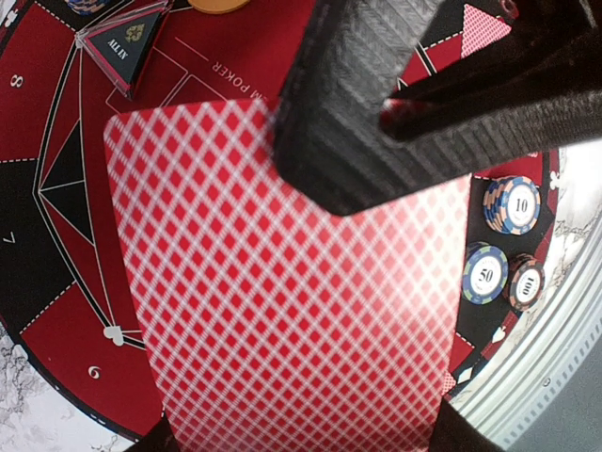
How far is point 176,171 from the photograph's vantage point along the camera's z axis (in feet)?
0.150

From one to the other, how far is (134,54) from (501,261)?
10.64 inches

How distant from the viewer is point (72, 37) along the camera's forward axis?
5.83 inches

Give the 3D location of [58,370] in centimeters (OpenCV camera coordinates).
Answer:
(-19.6, 10.9, 18.2)

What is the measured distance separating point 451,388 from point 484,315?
6.5 cm

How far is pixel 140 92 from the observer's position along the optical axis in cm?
16.2

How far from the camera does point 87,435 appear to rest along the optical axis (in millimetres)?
195

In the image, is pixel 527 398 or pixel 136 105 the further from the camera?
pixel 527 398

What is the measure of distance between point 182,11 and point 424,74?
16.0 centimetres

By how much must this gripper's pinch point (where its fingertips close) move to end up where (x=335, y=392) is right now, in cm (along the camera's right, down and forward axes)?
(0.5, -2.2, -3.7)

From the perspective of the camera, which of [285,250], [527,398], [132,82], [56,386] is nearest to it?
[285,250]

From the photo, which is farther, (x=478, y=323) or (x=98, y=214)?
(x=478, y=323)

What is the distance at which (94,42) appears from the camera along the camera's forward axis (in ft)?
0.486

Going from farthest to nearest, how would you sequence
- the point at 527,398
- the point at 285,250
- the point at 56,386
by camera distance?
the point at 527,398
the point at 56,386
the point at 285,250

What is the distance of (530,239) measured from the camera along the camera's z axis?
0.204 metres

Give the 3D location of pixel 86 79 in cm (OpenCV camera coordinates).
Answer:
(-14.3, -9.9, 15.5)

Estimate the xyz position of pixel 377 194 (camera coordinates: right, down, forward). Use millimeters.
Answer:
(10, -5, 45)

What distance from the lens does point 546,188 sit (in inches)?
7.88

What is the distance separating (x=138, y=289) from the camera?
50 mm

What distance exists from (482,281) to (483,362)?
85 millimetres

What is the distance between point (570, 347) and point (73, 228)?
17.64 inches

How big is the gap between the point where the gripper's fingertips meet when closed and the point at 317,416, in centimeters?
3.9

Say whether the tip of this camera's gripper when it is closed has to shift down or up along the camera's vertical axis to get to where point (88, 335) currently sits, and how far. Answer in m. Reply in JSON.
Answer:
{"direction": "down", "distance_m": 0.020}

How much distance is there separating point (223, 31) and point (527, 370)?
1.207ft

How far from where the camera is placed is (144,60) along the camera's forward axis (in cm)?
15.7

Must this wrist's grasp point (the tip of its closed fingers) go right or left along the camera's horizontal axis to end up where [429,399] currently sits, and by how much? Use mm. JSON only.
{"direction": "right", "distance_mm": 26}
